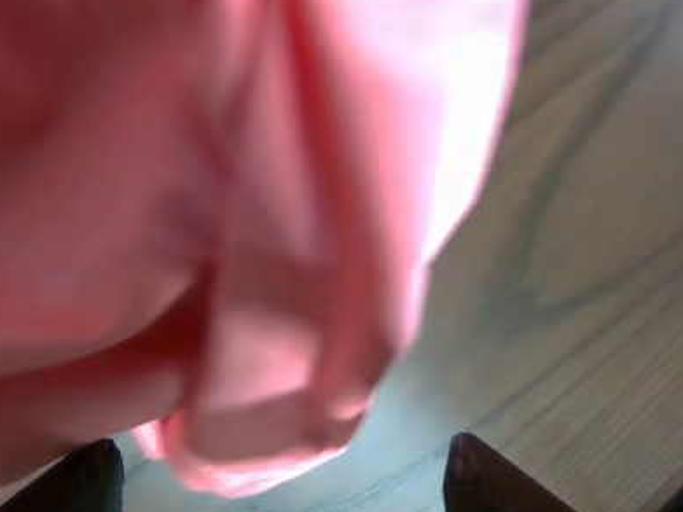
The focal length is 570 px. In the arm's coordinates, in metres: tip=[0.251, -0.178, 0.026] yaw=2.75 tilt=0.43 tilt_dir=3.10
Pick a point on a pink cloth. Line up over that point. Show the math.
Pink cloth: pixel (98, 166)
Spot straight below the gripper: (211, 380)
Offset right in the image: about -0.019 m
Offset up in the image: about 0.045 m
Image right, in the arm's axes = (cos(yaw), sin(yaw)) = (cos(2.75), sin(2.75)) = (-0.924, 0.382)
Image up, in the arm's axes = (-sin(yaw), cos(yaw)) = (-0.382, -0.924)
Move = offset right * image right + offset up * image up = -0.019 * (-0.924, 0.382) + 0.045 * (-0.382, -0.924) = (0.000, -0.049) m
Target = tip + move = (0.251, -0.178) + (0.000, -0.049) = (0.251, -0.227) m
Length of the move = sqrt(0.000^2 + (-0.049)^2) = 0.049 m
Lined up already (within 0.02 m)? 0.049 >= 0.02, so no
